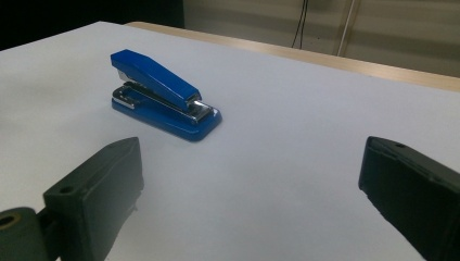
**Would you mind estimating how wide the stapler seen at [157, 98] is?
A. 2.3 inches
B. 1.2 inches
C. 0.8 inches
D. 1.6 inches**
A

**Along the viewing direction, how far away is the stapler seen at [157, 98]?
A. 9.8 inches
B. 16.2 inches
C. 3.6 inches
D. 5.9 inches**
A

